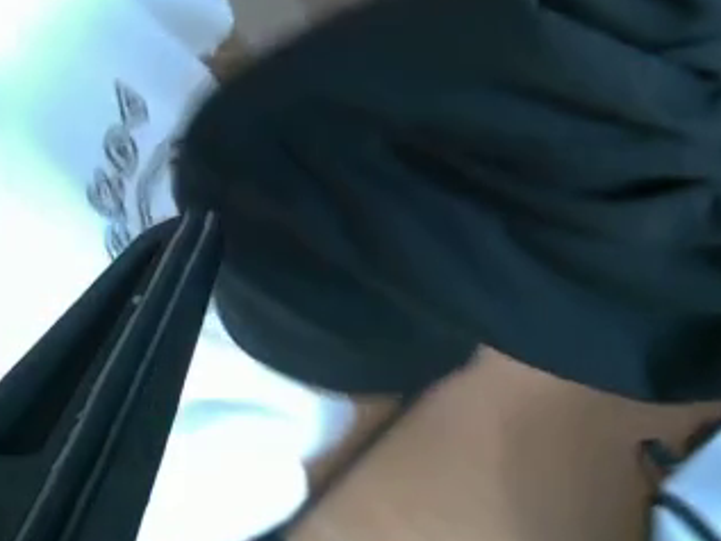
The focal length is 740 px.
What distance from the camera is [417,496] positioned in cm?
128.2

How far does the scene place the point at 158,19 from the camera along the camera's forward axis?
0.69 metres

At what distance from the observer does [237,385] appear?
1.962 ft

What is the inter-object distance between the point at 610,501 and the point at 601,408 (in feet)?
0.50

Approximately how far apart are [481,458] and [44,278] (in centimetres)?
93.1

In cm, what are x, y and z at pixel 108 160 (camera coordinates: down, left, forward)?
(-8.2, 18.5, 57.0)

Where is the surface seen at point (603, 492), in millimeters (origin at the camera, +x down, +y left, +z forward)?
(364, -401, 1191)

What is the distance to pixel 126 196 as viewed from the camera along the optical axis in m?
0.58

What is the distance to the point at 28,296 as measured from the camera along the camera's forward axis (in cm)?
48.8

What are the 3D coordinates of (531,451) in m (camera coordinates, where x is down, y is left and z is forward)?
(0.308, -0.292, 1.249)

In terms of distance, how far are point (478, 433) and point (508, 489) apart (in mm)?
108

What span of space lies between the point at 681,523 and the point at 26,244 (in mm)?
801

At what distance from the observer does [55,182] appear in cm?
52.0

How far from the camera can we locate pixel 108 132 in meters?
0.57

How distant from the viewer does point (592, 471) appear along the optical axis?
1.21 metres

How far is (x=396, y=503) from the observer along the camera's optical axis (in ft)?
4.23
